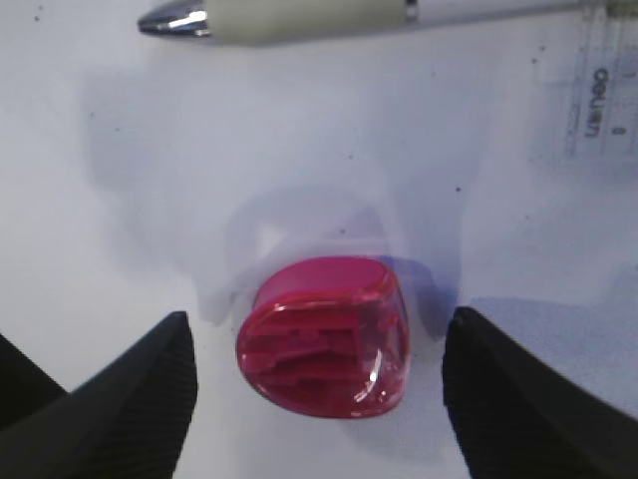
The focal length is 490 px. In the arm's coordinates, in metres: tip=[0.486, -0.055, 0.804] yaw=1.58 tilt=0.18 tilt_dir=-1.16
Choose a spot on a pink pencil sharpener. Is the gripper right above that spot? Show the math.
Pink pencil sharpener: pixel (324, 336)
Going straight down, the gripper lands at: (316, 323)
Error right in the picture ~ 0.003 m
Error up in the picture ~ 0.003 m
Picture right, in the arm's axes = (cos(yaw), sin(yaw)) = (cos(1.58), sin(1.58)) = (-0.009, 1.000)
Picture up, in the arm's axes = (-sin(yaw), cos(yaw)) = (-1.000, -0.009)
Move = error right * picture right + error up * picture up = 0.003 * (-0.009, 1.000) + 0.003 * (-1.000, -0.009) = (-0.003, 0.003) m
Target = tip + move = (0.486, -0.055) + (-0.003, 0.003) = (0.483, -0.052) m
Length of the move = sqrt((-0.003)**2 + 0.003**2) = 0.004 m
Lined up (within 0.02 m)? 0.004 < 0.02, so yes
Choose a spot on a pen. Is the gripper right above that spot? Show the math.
Pen: pixel (300, 16)
Going straight down, the gripper lands at: (316, 323)
Error right in the picture ~ -0.004 m
Error up in the picture ~ 0.070 m
Picture right, in the arm's axes = (cos(yaw), sin(yaw)) = (cos(1.58), sin(1.58)) = (-0.009, 1.000)
Picture up, in the arm's axes = (-sin(yaw), cos(yaw)) = (-1.000, -0.009)
Move = error right * picture right + error up * picture up = -0.004 * (-0.009, 1.000) + 0.070 * (-1.000, -0.009) = (-0.070, -0.005) m
Target = tip + move = (0.486, -0.055) + (-0.070, -0.005) = (0.416, -0.060) m
Length of the move = sqrt((-0.070)**2 + (-0.005)**2) = 0.070 m
Lined up (within 0.02 m)? 0.070 >= 0.02, so no
